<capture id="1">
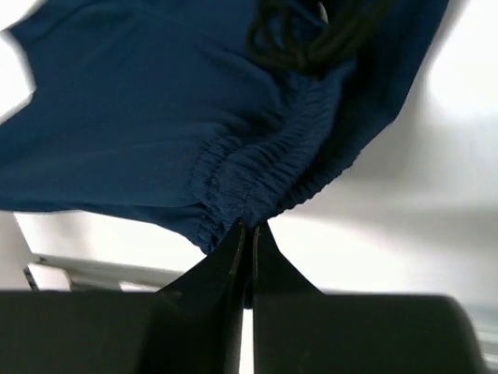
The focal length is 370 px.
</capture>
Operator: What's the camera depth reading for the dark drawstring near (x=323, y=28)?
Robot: 20.5 centimeters
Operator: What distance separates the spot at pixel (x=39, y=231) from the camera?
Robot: 70.8 centimeters
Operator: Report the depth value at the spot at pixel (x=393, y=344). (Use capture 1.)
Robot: 3.0 centimeters
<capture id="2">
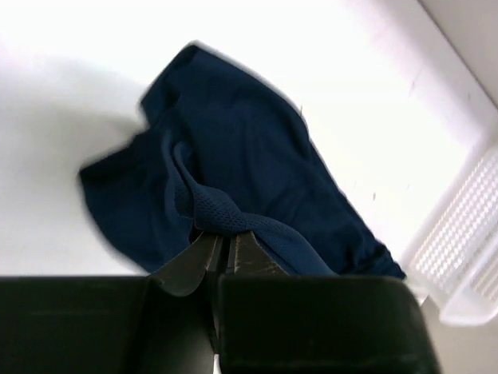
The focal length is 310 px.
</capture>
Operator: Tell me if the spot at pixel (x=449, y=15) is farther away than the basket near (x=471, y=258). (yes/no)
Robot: No
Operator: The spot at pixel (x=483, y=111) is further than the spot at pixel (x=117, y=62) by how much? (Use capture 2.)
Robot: 26.4 centimeters
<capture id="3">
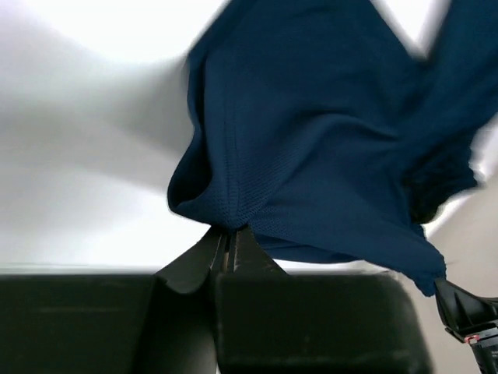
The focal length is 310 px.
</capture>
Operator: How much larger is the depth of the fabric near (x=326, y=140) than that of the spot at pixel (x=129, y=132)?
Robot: 9.4 centimeters
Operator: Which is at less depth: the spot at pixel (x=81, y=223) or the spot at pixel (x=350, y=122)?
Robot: The spot at pixel (x=81, y=223)
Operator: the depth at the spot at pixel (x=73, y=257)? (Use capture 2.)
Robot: 29.6 centimeters
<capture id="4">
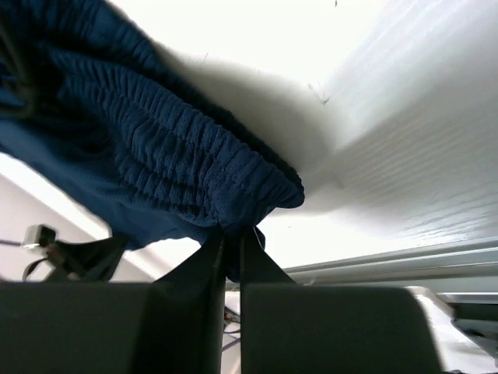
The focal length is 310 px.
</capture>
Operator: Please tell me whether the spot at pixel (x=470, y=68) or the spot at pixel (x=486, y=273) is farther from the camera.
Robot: The spot at pixel (x=486, y=273)
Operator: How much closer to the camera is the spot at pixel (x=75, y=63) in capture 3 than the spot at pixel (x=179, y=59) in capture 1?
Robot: 10.4 centimeters
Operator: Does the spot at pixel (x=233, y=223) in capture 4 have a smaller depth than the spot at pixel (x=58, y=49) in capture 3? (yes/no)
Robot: Yes
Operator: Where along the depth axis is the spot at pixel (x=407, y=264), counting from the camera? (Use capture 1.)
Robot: 25.3 centimeters
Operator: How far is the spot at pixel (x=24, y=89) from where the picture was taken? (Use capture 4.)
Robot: 16.0 centimeters
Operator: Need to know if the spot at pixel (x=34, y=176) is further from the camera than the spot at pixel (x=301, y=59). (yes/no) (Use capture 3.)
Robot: No
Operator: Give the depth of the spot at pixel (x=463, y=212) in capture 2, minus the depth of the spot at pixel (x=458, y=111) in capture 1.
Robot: 41.2 centimeters
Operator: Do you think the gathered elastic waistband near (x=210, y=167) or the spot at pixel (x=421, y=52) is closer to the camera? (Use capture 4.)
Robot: The spot at pixel (x=421, y=52)
